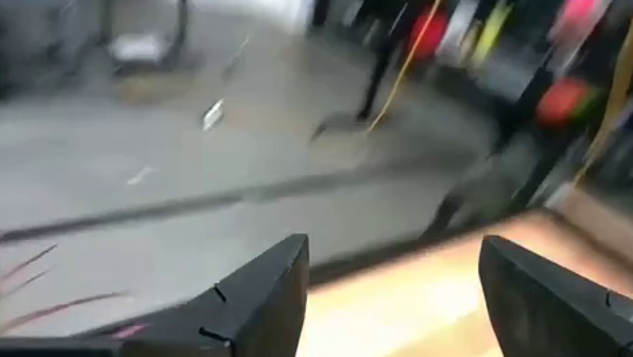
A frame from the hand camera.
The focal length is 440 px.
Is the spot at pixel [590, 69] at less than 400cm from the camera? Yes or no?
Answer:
yes
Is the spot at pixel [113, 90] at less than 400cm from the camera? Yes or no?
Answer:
yes
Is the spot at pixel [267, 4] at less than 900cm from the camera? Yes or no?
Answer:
yes
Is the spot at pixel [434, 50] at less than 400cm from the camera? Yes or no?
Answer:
yes
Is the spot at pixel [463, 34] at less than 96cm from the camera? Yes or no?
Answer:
no
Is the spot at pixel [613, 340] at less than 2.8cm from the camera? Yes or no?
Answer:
no
